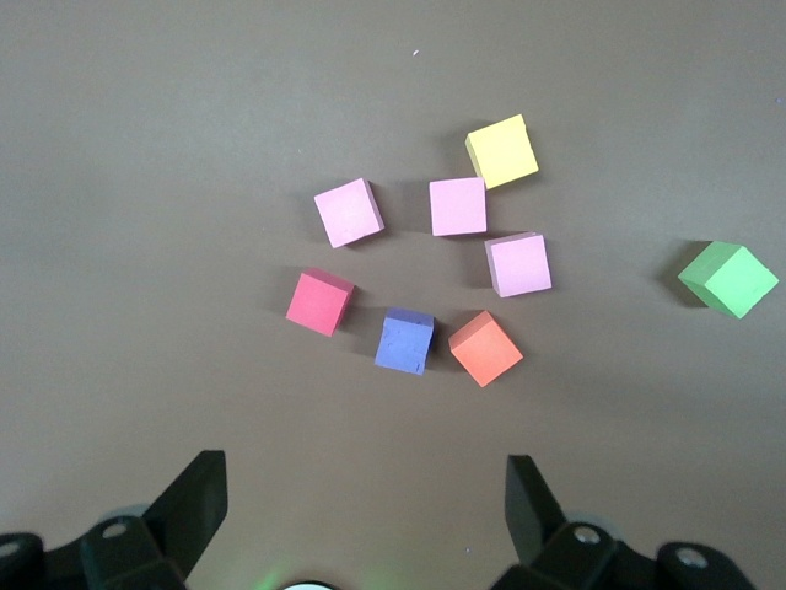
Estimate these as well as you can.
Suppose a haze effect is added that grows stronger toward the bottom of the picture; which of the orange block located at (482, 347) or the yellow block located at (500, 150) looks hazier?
The orange block
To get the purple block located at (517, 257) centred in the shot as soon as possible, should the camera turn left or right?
Right
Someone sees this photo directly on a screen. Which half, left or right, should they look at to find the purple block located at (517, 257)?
Right
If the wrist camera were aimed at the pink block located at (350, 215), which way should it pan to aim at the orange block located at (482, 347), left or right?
Right
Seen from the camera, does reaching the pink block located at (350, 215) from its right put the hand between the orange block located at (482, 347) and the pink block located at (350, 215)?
Yes
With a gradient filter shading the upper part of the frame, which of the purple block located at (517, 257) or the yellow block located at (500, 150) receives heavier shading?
The yellow block
